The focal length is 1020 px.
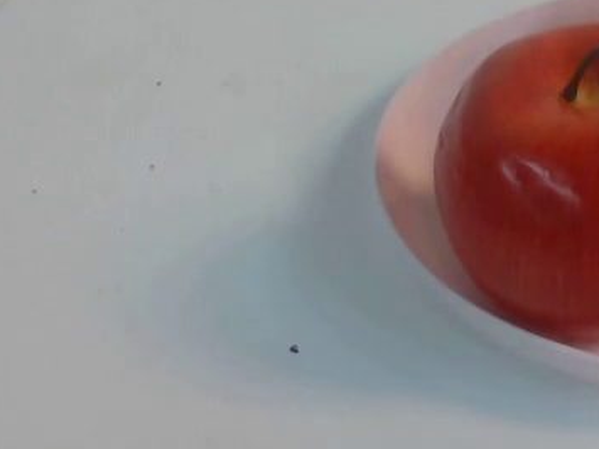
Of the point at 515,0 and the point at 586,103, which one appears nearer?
the point at 586,103

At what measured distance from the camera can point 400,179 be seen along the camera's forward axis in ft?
1.067

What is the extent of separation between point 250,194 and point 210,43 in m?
0.106

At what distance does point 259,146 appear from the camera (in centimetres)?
37.3

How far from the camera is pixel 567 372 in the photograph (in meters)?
0.270

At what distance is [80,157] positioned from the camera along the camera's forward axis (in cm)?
38.7

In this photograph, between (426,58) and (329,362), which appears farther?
(426,58)

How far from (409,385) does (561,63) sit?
0.318 feet

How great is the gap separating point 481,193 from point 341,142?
0.132 m

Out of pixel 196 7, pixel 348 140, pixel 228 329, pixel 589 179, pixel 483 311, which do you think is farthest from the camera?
pixel 196 7

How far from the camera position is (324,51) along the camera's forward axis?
0.413m

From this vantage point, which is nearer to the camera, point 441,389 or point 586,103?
point 586,103

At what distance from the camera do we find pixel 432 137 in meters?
0.346

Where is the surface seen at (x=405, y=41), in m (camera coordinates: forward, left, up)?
(0.408, -0.043, 0.074)

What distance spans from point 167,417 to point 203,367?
0.019 m

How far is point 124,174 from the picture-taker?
0.375m

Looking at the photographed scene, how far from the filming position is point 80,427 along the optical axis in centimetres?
29.0

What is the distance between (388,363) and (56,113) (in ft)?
0.635

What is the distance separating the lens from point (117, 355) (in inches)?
12.11

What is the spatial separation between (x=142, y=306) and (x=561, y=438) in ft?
0.445

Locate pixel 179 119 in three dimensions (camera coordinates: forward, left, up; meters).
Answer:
(0.394, 0.045, 0.040)

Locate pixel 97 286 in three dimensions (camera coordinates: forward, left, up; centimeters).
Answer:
(33.2, 6.4, -2.0)

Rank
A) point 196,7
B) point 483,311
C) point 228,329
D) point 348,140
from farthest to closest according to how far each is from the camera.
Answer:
point 196,7 → point 348,140 → point 228,329 → point 483,311
